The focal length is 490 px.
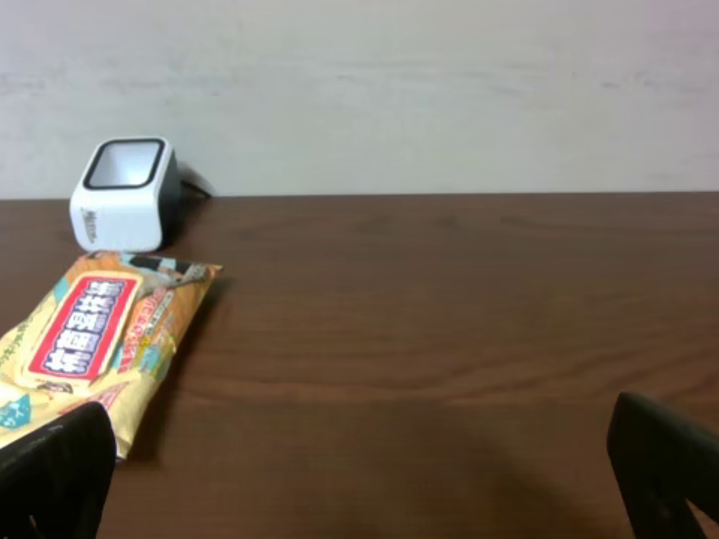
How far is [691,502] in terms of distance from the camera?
0.242ft

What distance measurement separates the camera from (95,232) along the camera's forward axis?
0.477 metres

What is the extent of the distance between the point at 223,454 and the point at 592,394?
9.32 inches

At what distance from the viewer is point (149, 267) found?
36.4 cm

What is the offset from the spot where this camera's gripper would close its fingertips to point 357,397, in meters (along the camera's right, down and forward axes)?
(0.000, 0.050, 0.227)

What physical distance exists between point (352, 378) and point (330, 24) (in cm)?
38.2

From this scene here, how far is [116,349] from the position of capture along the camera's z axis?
0.301 metres

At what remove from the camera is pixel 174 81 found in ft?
1.788

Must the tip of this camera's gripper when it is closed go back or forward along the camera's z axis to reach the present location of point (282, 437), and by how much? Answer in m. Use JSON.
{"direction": "forward", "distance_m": 0.199}

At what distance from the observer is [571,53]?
0.528 meters

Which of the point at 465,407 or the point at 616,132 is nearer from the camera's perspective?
the point at 465,407

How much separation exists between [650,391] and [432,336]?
14.9 cm

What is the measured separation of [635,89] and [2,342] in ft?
2.120

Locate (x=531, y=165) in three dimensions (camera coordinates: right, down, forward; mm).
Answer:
(208, -127, 592)

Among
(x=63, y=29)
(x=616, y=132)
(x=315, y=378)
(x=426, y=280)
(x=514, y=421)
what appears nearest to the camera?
(x=514, y=421)

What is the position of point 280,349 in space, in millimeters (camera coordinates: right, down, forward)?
(-59, 60, 363)

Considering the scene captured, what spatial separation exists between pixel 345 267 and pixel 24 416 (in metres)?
0.275

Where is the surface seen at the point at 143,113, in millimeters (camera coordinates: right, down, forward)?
(-254, -184, 563)

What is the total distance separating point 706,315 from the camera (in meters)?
0.390

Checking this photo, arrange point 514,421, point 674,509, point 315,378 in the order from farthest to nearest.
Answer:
1. point 315,378
2. point 514,421
3. point 674,509

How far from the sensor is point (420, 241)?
0.502m

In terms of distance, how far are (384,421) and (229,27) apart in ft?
1.452

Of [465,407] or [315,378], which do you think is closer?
[465,407]

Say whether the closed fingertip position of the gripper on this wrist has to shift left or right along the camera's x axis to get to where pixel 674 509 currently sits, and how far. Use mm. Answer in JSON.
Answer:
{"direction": "right", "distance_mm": 55}

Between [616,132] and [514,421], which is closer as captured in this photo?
[514,421]

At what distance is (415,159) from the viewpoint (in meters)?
0.589

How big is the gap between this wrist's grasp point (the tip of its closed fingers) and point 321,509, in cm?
18.5
